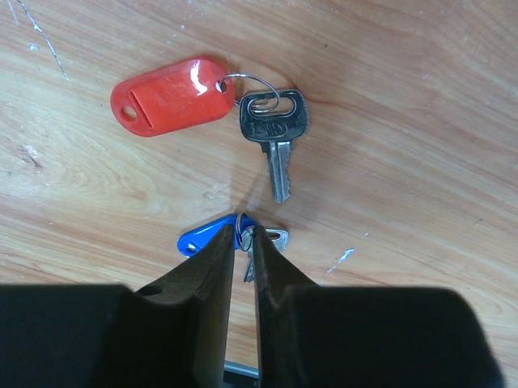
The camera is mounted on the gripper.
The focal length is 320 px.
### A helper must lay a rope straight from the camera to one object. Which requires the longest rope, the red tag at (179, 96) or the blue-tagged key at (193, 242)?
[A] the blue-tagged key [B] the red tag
A

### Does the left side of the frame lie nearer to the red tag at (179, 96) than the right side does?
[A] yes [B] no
A

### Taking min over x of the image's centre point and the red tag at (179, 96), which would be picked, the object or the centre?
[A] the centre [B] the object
B

